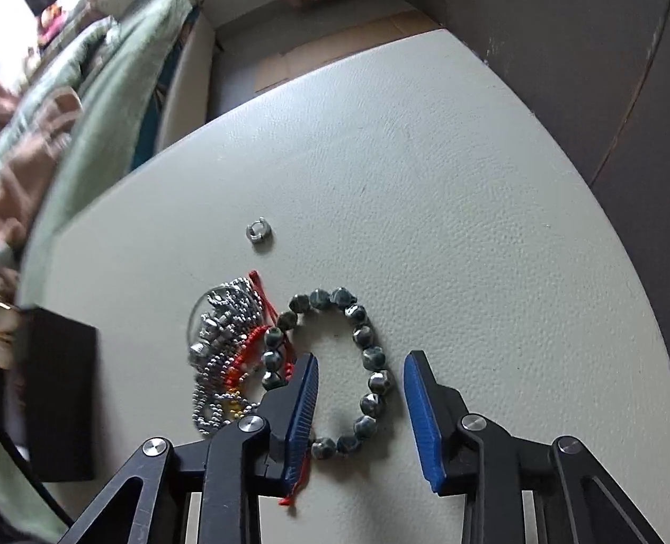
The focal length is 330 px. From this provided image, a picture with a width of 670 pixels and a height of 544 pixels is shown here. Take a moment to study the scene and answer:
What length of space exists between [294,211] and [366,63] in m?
0.122

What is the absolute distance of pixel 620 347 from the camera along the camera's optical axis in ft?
0.292

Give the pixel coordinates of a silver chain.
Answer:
(218, 339)

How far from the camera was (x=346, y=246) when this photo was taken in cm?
14.6

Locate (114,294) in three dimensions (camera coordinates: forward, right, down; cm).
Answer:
(19.2, -15.6, 1.4)

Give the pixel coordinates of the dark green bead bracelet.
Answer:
(348, 371)

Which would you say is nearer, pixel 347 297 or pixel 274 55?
pixel 347 297

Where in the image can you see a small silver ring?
(257, 231)

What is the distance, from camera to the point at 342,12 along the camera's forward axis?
1.054 m

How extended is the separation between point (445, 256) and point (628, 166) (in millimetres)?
532

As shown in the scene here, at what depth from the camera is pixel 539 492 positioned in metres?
0.057

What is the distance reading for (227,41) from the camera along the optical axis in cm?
124.7

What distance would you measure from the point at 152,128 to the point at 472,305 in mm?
694

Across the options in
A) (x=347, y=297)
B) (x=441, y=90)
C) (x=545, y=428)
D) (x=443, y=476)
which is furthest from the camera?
(x=441, y=90)

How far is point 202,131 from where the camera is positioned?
223mm

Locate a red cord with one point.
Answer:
(255, 337)

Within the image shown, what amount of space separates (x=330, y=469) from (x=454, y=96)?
0.644 ft

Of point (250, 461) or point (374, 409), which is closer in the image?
point (250, 461)

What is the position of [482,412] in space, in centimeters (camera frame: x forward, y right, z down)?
(10.4, 5.4, 5.2)

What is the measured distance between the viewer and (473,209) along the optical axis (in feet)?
0.432

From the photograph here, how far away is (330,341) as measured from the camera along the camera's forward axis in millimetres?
134
